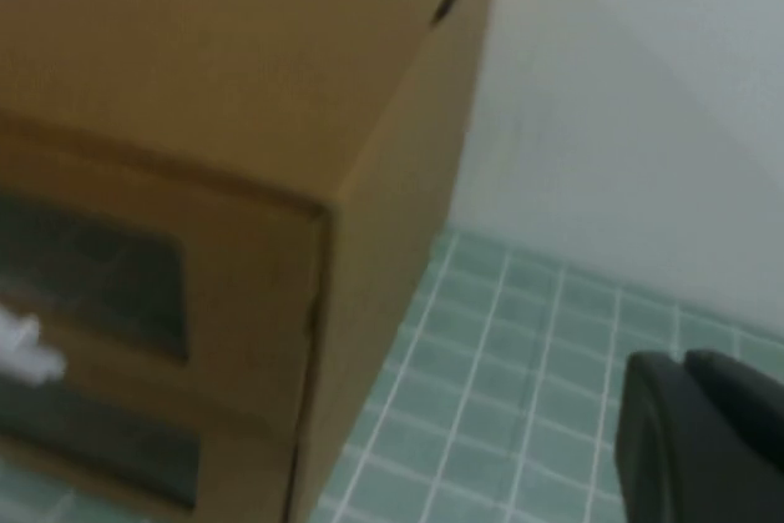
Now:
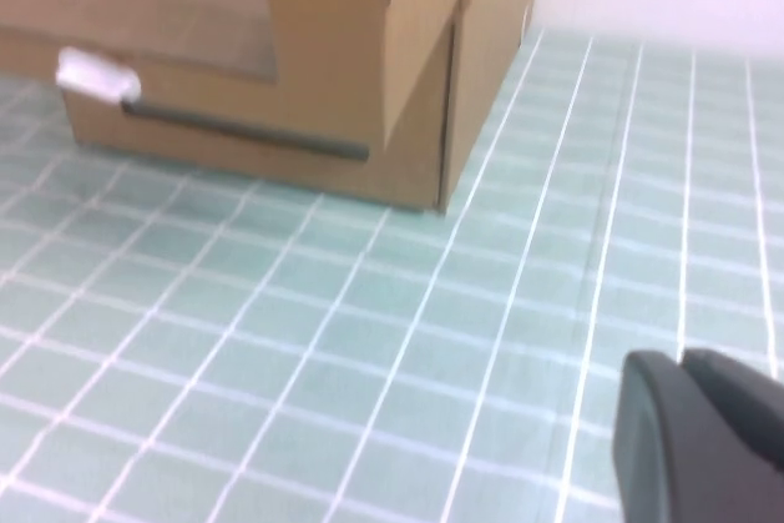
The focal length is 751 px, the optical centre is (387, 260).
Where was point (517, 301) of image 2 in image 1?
out of view
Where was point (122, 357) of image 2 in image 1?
out of view
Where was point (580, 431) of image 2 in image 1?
out of view
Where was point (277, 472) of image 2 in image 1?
out of view
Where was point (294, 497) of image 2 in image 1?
out of view
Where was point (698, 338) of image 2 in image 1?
out of view
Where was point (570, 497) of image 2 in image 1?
out of view
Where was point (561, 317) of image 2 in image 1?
out of view
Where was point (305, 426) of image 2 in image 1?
out of view
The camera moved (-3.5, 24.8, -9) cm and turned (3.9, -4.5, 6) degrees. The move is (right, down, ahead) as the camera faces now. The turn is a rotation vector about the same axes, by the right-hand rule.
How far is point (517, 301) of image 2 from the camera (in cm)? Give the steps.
Same point in image 1: out of view, so can't triangulate
Depth by eye ≈ 44.1 cm
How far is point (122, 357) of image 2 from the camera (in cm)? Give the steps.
Same point in image 1: out of view, so can't triangulate
Depth by eye ≈ 40.1 cm
